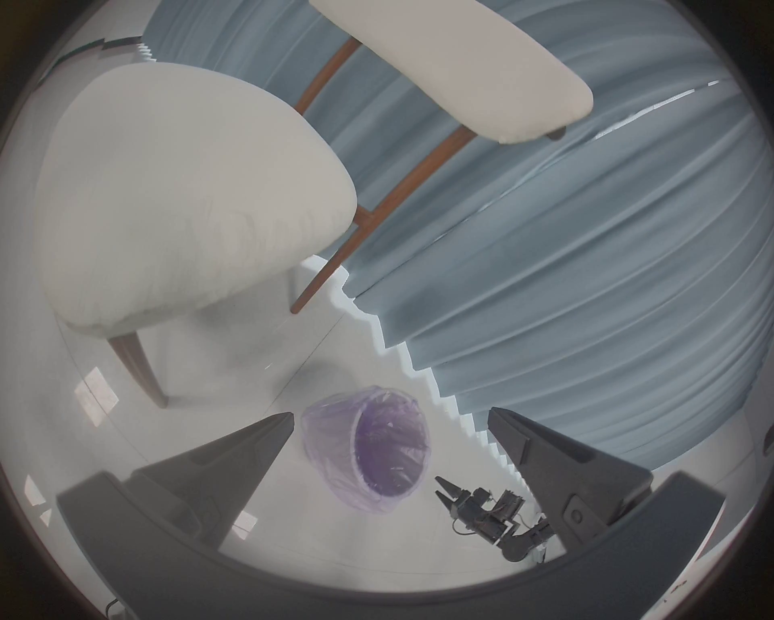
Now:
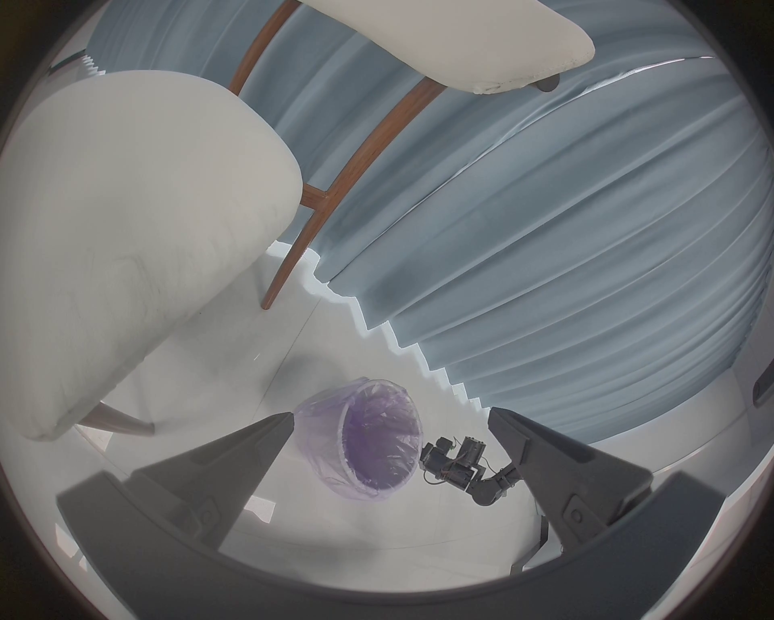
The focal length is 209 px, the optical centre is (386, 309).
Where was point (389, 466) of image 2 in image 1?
[392, 478]
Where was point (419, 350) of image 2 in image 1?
[432, 375]
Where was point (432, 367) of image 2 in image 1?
[442, 394]
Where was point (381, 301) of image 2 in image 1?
[402, 322]
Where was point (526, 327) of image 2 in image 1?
[539, 359]
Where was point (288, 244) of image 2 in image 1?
[325, 258]
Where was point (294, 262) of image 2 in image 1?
[327, 275]
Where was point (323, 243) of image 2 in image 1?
[354, 262]
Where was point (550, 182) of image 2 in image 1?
[565, 220]
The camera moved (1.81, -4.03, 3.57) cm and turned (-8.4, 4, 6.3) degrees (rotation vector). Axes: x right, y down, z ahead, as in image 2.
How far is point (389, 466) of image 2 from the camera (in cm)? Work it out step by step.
Same point in image 1: (392, 478)
Lens distortion: too large to triangulate
Depth ≈ 37.8 cm
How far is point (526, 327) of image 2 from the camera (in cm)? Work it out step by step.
Same point in image 1: (539, 359)
Lens distortion: too large to triangulate
Depth ≈ 68.0 cm
